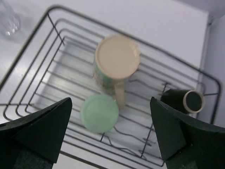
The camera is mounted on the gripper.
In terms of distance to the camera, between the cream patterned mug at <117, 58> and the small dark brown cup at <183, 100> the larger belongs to the small dark brown cup.
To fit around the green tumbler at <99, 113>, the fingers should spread 6.0 centimetres.
